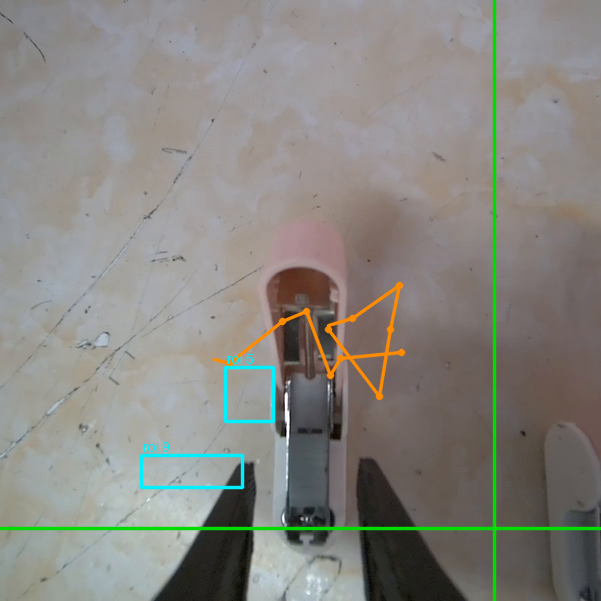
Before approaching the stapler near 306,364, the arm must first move 0.003 m to the right and 0.016 m up.
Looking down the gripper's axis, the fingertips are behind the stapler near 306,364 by 0.030 m.
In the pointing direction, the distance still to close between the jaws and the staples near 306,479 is 0.017 m.
